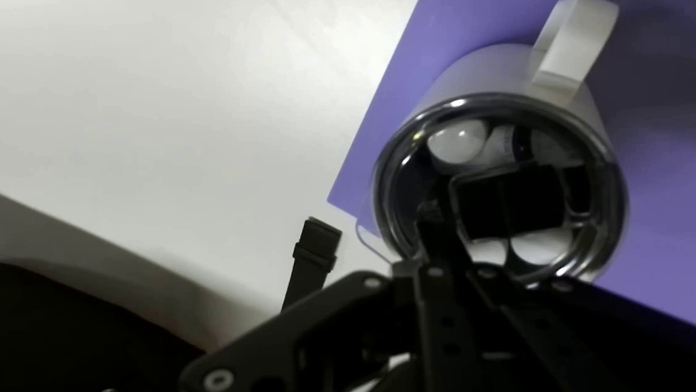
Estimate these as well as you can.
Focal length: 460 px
| front-most of pixel (638, 269), pixel (107, 41) | pixel (638, 269) |
| sensor-to-pixel (615, 251) distance (cm) | 14.9 |
| estimated depth of pixel (264, 330) (cm) | 10.1 |
